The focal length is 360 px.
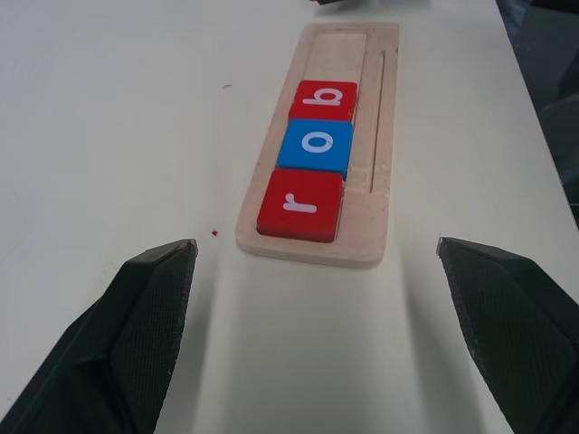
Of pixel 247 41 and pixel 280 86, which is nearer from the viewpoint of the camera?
pixel 280 86

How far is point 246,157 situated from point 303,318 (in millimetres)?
80

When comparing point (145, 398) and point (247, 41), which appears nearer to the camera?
point (145, 398)

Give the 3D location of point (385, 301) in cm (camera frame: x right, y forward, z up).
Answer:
(3.2, 12.0, -2.8)

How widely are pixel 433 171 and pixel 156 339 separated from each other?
12.4 centimetres

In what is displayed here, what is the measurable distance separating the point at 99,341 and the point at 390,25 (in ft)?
0.71

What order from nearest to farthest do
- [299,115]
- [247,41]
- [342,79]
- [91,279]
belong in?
[91,279], [299,115], [342,79], [247,41]

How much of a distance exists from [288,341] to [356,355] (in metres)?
0.02

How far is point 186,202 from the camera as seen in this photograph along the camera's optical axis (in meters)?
0.15

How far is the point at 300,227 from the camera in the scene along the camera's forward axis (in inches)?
5.06

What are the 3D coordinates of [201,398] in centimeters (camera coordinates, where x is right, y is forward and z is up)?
(-2.7, 10.9, -5.5)

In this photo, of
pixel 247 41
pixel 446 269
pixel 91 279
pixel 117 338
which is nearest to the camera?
pixel 117 338

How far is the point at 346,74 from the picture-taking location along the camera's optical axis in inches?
7.28

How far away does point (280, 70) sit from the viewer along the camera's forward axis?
200mm

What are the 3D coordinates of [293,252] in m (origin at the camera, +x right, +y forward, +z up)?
(0.002, 0.128, -0.012)

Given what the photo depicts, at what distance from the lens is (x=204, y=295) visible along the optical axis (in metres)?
0.13

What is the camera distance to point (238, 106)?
0.19 metres

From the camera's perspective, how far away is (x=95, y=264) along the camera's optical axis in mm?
141

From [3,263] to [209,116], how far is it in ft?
0.37

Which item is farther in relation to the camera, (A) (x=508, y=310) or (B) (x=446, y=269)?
(B) (x=446, y=269)

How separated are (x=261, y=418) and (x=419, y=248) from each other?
0.08m

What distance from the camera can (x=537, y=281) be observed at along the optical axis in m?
0.07

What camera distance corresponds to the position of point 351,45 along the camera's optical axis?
0.20m
